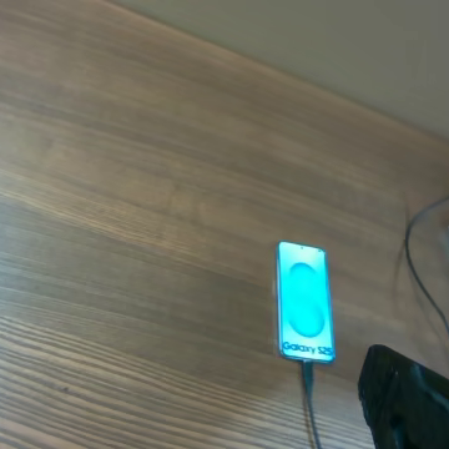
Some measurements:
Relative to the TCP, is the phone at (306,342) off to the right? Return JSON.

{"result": true}

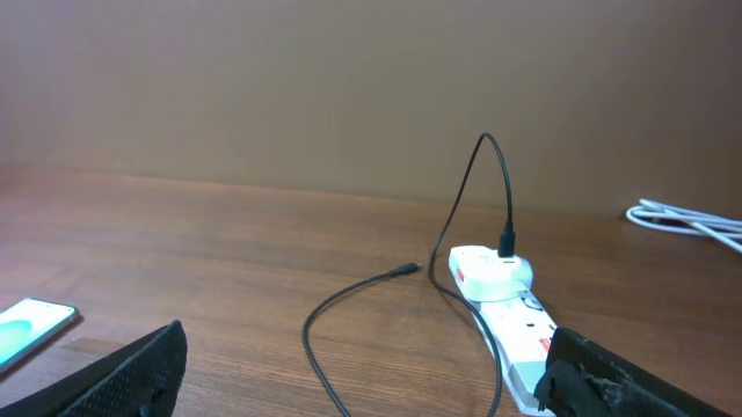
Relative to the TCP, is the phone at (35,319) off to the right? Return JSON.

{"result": false}

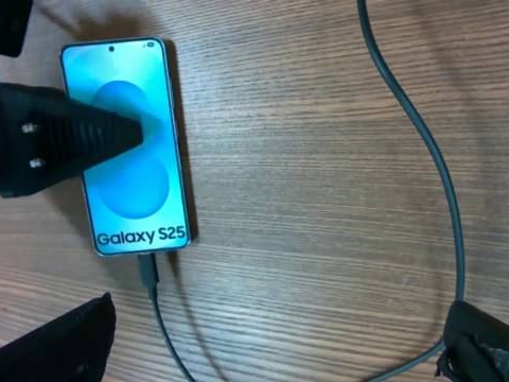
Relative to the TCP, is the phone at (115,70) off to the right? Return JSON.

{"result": false}

